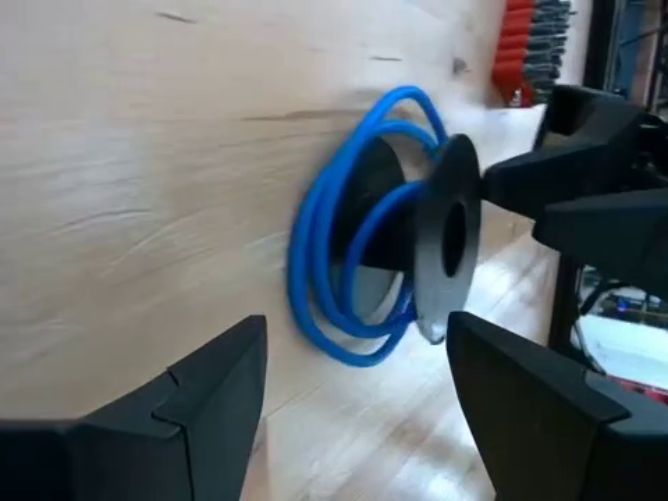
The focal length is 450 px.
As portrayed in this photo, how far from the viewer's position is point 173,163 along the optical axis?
10.6 cm

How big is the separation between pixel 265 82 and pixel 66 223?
0.218 ft

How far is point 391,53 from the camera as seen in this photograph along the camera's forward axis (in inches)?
7.08

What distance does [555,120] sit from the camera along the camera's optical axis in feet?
0.807

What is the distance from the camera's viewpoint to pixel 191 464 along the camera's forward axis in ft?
0.194

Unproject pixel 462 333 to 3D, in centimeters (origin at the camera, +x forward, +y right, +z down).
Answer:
(9.3, 2.6, 1.7)

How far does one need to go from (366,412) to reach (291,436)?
0.178ft

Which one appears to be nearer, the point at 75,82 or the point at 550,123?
the point at 75,82

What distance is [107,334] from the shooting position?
98 mm

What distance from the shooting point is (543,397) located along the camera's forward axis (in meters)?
0.067

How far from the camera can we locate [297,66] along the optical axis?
13.6 cm

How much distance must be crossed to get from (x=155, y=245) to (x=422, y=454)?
9.10 inches

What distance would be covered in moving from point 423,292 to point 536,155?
8.7 cm

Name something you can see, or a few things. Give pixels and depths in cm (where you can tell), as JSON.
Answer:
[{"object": "cord", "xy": [323, 265]}, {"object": "small black spool", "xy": [439, 251], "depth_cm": 15.2}]

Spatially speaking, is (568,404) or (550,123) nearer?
(568,404)

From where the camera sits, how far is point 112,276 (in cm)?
9.7

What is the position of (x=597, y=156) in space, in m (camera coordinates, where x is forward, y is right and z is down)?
(0.191, 0.109, -0.039)

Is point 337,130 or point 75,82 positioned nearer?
point 75,82
